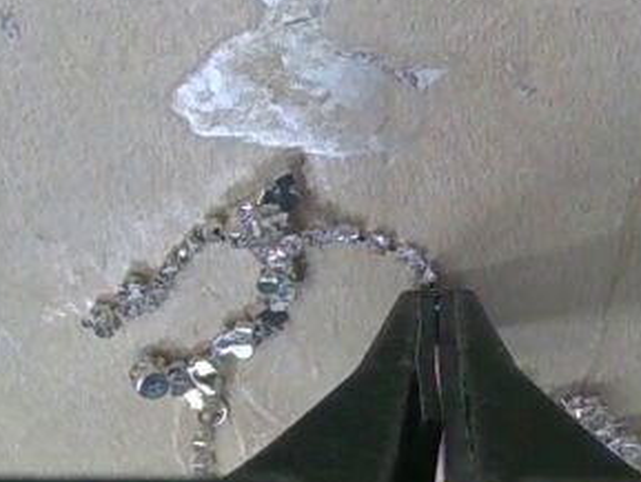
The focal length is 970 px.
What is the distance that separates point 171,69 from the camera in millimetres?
138

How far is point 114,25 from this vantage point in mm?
137

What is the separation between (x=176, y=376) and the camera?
16.4cm

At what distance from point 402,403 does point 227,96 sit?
0.196ft

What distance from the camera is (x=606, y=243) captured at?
0.14 metres

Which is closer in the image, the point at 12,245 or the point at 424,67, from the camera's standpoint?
the point at 424,67

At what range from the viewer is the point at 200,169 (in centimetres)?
14.6

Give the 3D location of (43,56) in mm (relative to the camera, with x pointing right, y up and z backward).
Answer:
(-38, 26, -140)

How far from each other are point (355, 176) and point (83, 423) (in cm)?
6.9

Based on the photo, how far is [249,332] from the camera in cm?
15.7

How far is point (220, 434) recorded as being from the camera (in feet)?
0.56

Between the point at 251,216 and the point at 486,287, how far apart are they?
38 mm

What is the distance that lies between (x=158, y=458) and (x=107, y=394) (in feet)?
0.05

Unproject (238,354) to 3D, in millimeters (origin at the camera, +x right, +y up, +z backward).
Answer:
(-13, -18, -160)

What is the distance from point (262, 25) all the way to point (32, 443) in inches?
3.51

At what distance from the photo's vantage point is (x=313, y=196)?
14.5 centimetres

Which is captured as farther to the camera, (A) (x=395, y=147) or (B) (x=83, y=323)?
(B) (x=83, y=323)

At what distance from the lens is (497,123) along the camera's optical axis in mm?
135

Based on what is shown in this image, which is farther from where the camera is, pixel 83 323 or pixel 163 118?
pixel 83 323

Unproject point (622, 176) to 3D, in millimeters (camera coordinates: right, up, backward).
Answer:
(44, 9, -136)

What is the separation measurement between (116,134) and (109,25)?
0.02m
